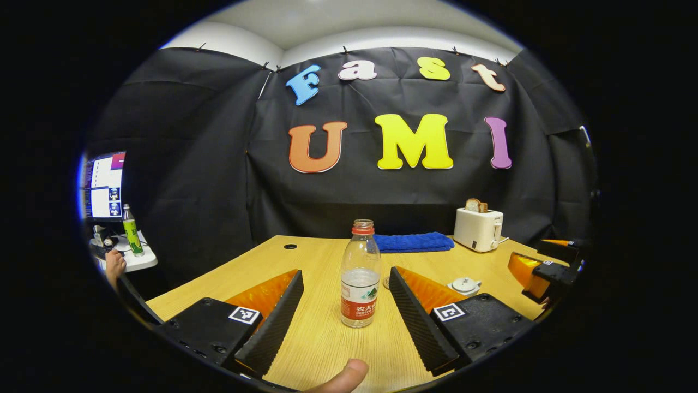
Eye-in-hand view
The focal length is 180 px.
depth from camera for point column 428, row 170
Answer: 66.6 cm
Point column 455, row 250 vs point column 286, row 147: is the first one farther from the camera? Yes or no?
Answer: no
Which one is farther, camera-wise: point column 330, row 234 or point column 403, row 272?
Answer: point column 330, row 234
Give me the depth of point column 286, row 180.
Answer: 76.7 cm
What's the depth to point column 372, row 172?
Answer: 71.6 cm
